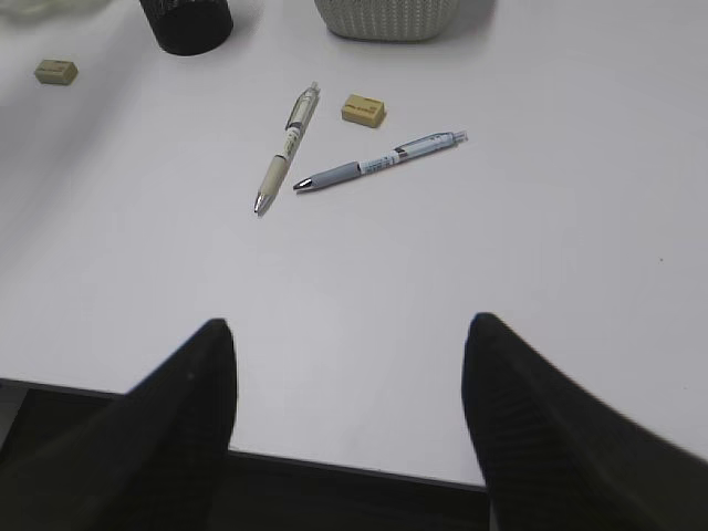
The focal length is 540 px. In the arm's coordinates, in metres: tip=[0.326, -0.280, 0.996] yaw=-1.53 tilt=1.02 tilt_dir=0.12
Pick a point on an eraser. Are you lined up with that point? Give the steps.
Eraser: pixel (362, 108)
Spot straight below the gripper: (395, 503)
Gap right in the image ≈ -0.010 m
Gap up in the image ≈ 0.296 m
Image right, in the arm's axes = (cos(yaw), sin(yaw)) = (cos(-1.53), sin(-1.53)) = (0.041, -0.999)
Image up, in the arm's axes = (-sin(yaw), cos(yaw)) = (0.999, 0.041)
Move = gap right · image right + gap up · image up = -0.010 · (0.041, -0.999) + 0.296 · (0.999, 0.041) = (0.295, 0.022) m
New position = tip + move = (0.326, -0.280) + (0.295, 0.022) = (0.621, -0.258) m
Distance to move = √(0.295² + 0.022²) = 0.296 m
Lined up (within 0.02 m)? 0.296 ≥ 0.02, so no
